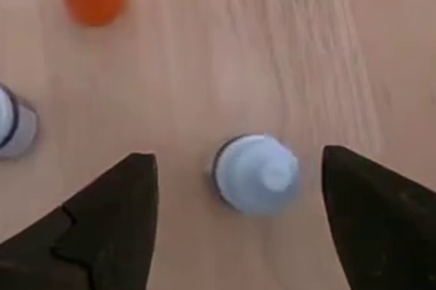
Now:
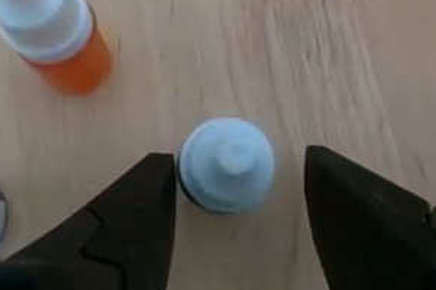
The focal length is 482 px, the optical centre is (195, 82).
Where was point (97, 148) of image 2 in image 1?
[114, 72]
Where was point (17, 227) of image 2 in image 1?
[44, 137]
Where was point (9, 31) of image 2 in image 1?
out of view
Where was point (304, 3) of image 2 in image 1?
out of view
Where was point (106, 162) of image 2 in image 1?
[122, 83]
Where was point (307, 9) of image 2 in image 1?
out of view
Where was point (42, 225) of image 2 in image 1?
[67, 135]
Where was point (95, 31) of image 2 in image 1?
out of view
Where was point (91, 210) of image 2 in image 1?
on the gripper
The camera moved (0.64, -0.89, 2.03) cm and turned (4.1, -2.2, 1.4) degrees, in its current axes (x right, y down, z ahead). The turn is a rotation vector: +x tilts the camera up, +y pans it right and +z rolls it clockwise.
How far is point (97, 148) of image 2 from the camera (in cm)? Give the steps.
Match in image 1: (114, 72)
Lens distortion: small
With the camera's turn undone = (114, 72) rotated by (-4.1, 2.2, -1.4) degrees = (133, 108)
Parallax in y = 108 - 148 = -40 px
Pixels from centre = 108 - 82 = 26 px
Depth = (focal length * move down - pixels from centre * move ahead) / parallax = (482 * (-0.89) - 26 * 2.03) / (-40) = (-428.98 - 52.78) / (-40) = -481.76 / (-40) = 12.0 cm
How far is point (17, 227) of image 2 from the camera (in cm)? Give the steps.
Match in image 1: (44, 137)
Lens distortion: small
With the camera's turn undone = (44, 137) rotated by (-4.1, 2.2, -1.4) degrees = (64, 175)
Parallax in y = 175 - 227 = -52 px
Pixels from centre = 175 - 82 = 93 px
Depth = (focal length * move down - pixels from centre * move ahead) / parallax = (482 * (-0.89) - 93 * 2.03) / (-52) = (-428.98 - 188.79) / (-52) = -617.77 / (-52) = 11.9 cm
